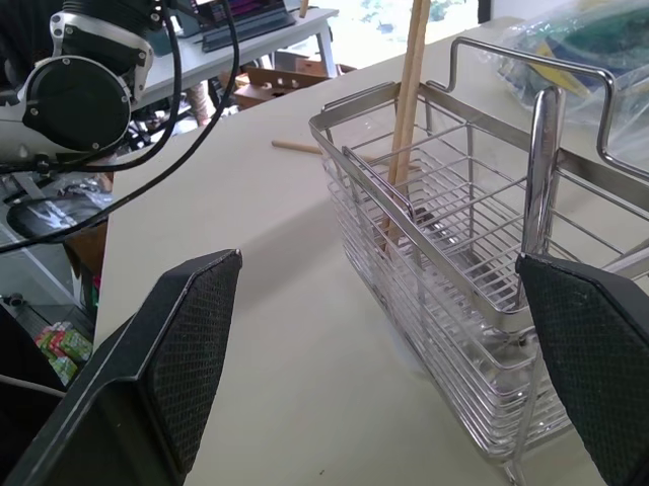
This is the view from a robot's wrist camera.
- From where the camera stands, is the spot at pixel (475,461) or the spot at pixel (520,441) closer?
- the spot at pixel (520,441)
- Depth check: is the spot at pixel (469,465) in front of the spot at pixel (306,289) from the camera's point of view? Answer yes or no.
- yes
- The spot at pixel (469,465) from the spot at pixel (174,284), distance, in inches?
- ~8.4 inches
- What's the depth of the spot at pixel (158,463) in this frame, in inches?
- ~2.5 inches
